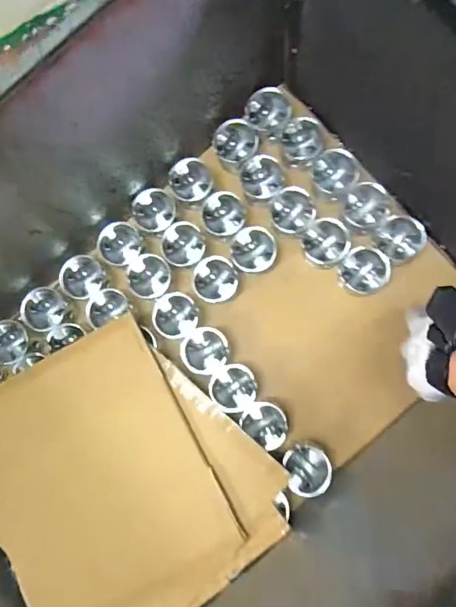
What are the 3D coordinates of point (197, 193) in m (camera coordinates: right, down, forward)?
(-0.063, -0.231, 0.921)

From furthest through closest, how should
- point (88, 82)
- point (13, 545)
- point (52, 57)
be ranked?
1. point (13, 545)
2. point (88, 82)
3. point (52, 57)

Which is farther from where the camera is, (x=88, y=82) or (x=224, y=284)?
(x=224, y=284)

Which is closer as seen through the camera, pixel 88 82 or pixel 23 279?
pixel 88 82

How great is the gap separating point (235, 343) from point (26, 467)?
47.9cm

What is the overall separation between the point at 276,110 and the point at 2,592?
107.6cm

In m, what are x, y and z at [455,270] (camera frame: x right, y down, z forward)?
(0.463, -0.067, 0.881)

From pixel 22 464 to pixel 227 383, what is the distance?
1.420ft

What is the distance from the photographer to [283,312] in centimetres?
94.2

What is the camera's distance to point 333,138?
3.040 feet

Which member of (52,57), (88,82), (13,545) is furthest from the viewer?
(13,545)

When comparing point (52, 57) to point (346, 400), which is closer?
point (52, 57)

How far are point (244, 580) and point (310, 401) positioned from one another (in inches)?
13.88

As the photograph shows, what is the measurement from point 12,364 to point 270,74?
0.798 metres

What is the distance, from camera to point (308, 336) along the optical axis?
3.086 ft

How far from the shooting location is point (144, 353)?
85.8 cm

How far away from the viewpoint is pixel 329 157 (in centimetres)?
89.2

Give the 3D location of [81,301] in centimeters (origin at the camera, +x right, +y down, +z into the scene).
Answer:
(-31.5, -0.4, 95.9)

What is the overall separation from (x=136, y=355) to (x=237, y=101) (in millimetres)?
540

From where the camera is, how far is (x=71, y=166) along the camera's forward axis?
0.734 m

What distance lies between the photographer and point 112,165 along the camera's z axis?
78.8 centimetres

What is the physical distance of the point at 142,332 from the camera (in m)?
0.872

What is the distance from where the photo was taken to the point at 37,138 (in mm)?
629
